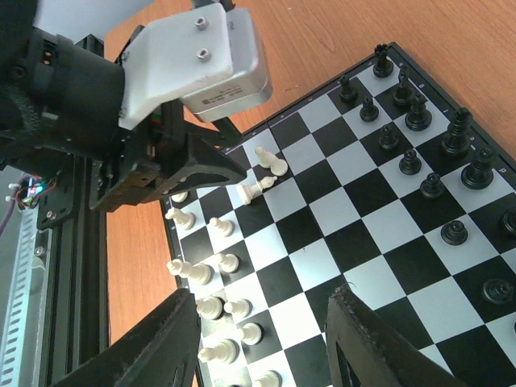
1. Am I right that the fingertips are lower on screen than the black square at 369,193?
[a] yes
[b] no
[a]
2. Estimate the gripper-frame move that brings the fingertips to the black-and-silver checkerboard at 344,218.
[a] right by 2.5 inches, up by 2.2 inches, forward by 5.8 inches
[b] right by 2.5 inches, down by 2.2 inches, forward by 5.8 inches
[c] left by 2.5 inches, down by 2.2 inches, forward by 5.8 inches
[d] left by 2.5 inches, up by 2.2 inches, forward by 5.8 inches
[b]
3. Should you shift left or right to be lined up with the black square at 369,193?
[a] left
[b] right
[b]
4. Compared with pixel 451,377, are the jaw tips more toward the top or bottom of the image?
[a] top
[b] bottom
[a]
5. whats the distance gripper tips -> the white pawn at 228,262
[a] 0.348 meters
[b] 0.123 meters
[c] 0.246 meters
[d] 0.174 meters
[d]
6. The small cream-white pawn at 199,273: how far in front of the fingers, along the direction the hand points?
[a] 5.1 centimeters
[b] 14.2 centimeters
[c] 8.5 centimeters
[b]
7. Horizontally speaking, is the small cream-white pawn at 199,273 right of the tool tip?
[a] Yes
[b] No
[b]
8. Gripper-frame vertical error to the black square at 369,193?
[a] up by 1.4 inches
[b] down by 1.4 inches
[b]
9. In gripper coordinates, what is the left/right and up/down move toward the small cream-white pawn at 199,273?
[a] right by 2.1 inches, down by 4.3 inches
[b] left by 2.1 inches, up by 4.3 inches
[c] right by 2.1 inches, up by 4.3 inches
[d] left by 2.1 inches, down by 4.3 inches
[d]
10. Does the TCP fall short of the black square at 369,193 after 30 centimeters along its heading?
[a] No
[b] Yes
[a]
